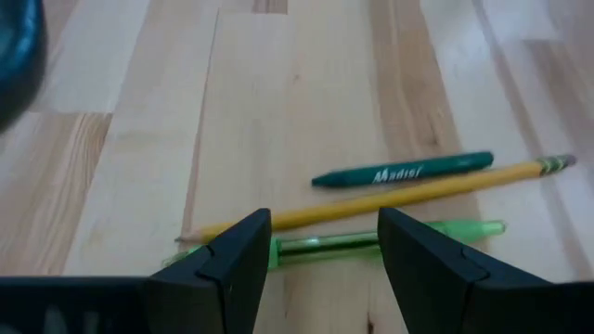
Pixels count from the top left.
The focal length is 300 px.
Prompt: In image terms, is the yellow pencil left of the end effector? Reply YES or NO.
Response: NO.

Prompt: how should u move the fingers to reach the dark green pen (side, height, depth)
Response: 3.9 centimeters right, then 0.7 centimeters up, then 3.6 centimeters forward.

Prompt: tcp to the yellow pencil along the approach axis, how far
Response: Approximately 2.8 centimeters.

